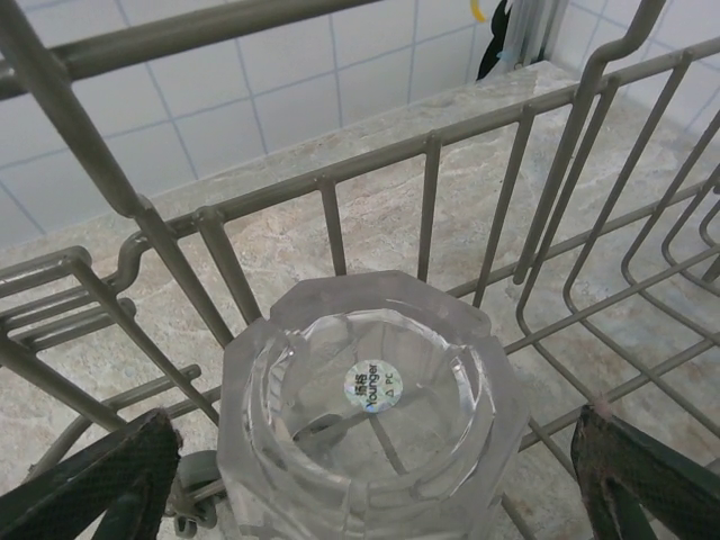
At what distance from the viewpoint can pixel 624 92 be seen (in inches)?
17.22

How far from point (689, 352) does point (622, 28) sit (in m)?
0.332

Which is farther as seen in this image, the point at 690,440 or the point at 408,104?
the point at 408,104

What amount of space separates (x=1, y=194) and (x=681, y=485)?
442 mm

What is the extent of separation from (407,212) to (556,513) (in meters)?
0.205

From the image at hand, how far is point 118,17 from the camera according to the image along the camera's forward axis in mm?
303

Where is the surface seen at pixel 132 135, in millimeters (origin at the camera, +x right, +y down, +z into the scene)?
(-192, -112, 361)

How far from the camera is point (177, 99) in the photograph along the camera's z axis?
360mm

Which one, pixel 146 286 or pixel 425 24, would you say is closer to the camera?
pixel 146 286

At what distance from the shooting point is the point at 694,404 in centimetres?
22.6

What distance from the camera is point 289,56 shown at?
38.2 cm

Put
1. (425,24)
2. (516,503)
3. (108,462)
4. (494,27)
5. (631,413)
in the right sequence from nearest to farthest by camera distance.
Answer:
(108,462), (516,503), (631,413), (425,24), (494,27)

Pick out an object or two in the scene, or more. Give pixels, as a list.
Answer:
- clear cup (371, 383)

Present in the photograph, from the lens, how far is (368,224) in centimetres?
31.7

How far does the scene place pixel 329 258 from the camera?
0.979 feet

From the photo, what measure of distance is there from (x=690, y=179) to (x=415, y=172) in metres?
0.210

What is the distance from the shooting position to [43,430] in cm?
23.1

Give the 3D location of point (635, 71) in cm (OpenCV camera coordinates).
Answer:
(7.9, -5.8, 12.8)
